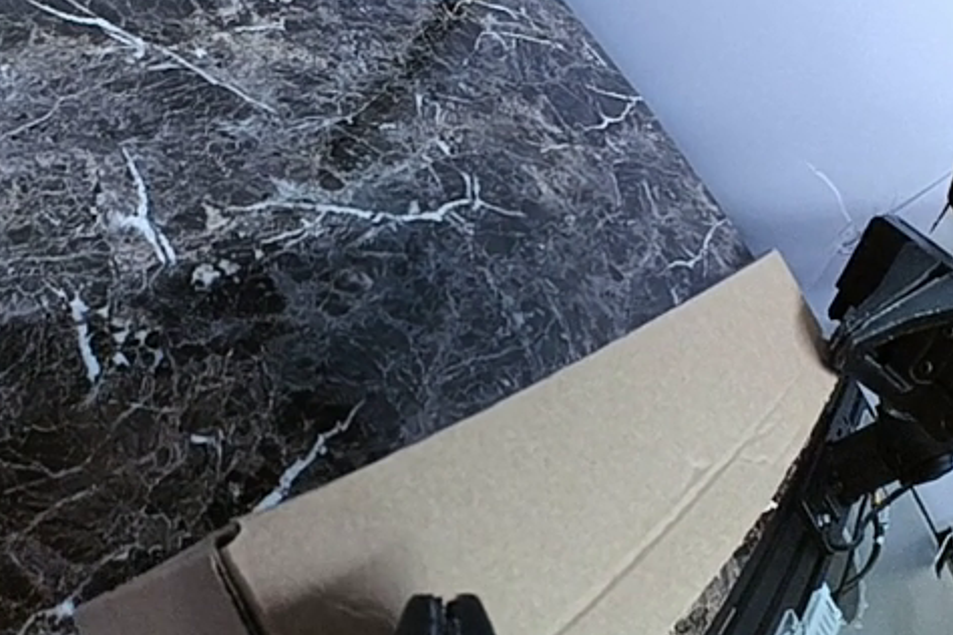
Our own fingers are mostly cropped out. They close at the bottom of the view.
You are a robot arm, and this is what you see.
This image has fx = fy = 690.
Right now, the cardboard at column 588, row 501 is 48 mm from the gripper tips.
